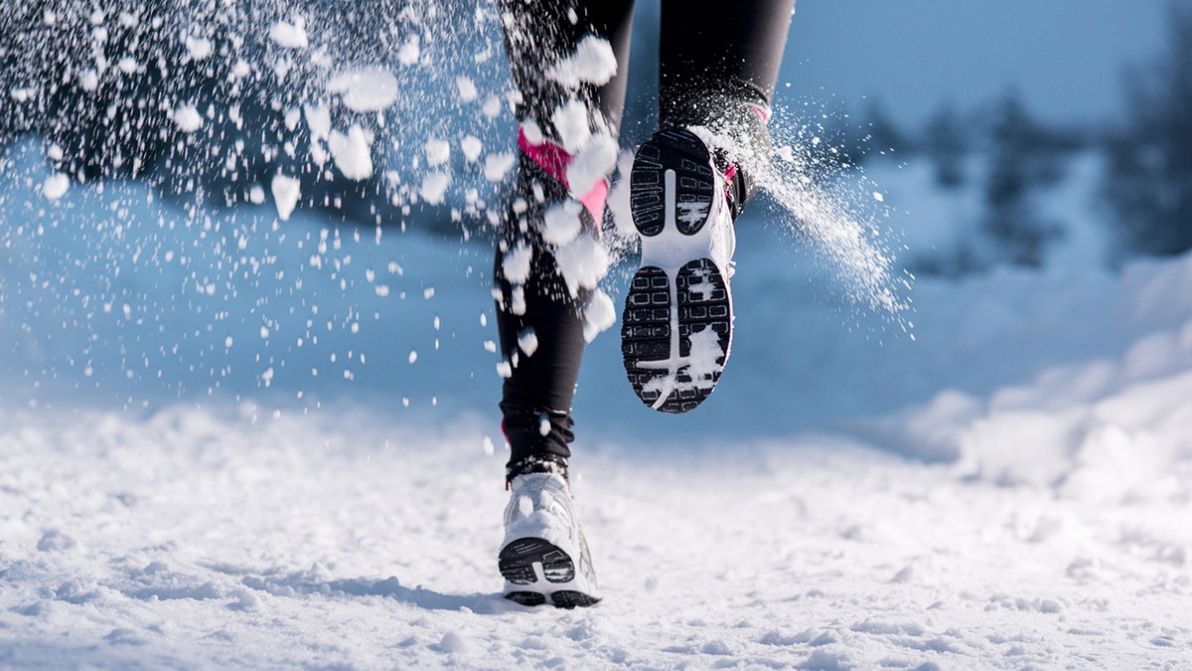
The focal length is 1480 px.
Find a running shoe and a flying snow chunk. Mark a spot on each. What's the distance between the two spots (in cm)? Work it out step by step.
Running shoe: at (678, 273), depth ~ 127.0 cm
Flying snow chunk: at (365, 88), depth ~ 145.4 cm
Difference across the image ~ 35.3 cm
Depth difference = 145.4 - 127.0 = 18.4 cm
Straight-line distance = sqrt(difference across the image**2 + depth difference**2) = sqrt(35.3**2 + 18.4**2) = 39.8 cm
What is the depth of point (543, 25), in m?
1.365
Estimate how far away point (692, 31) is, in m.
1.299
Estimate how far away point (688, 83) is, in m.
1.313
